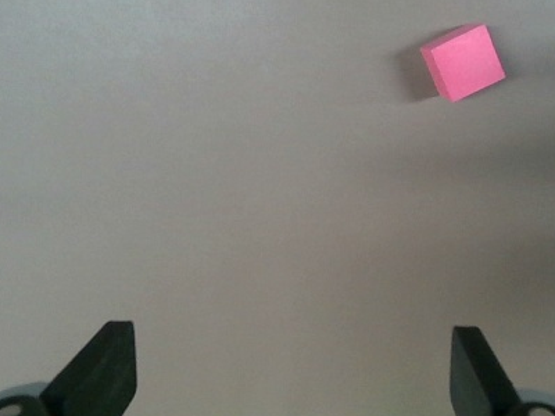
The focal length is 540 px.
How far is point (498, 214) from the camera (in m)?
0.64
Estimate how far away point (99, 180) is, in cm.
62.5
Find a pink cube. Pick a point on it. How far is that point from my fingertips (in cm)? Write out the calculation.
Where the fingertips would meet: pixel (293, 356), depth: about 16.4 cm
Pink cube: pixel (464, 63), depth: about 53.8 cm
Forward = object depth - fingertip depth = 53.8 - 16.4 = 37.4 cm
Right of the fingertips: about 14.7 cm
Down from the fingertips: about -15.2 cm
Straight-line distance = sqrt(forward^2 + right^2 + down^2) = sqrt(37.4^2 + 14.7^2 + (-15.2)^2) = 43.0 cm
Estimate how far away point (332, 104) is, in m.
0.61
